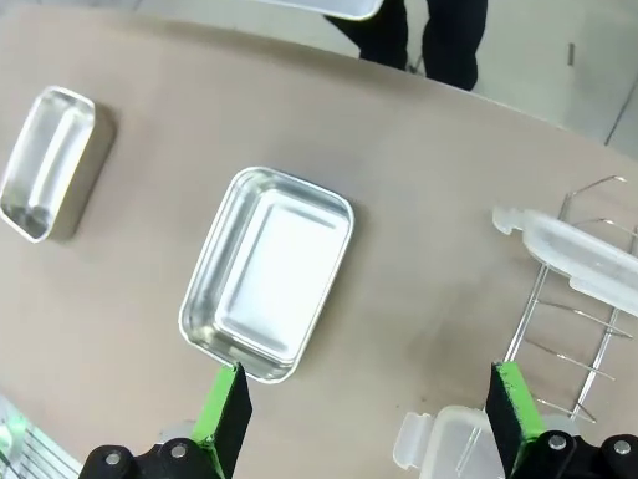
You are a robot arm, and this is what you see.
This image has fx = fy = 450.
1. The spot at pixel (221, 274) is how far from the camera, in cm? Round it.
Around 45 cm
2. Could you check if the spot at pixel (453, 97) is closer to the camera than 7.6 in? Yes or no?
No
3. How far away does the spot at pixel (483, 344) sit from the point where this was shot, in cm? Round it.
Around 40 cm
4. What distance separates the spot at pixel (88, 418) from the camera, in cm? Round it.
Around 50 cm
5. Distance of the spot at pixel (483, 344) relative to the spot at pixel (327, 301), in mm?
Around 158 mm
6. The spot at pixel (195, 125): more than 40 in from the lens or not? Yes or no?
No
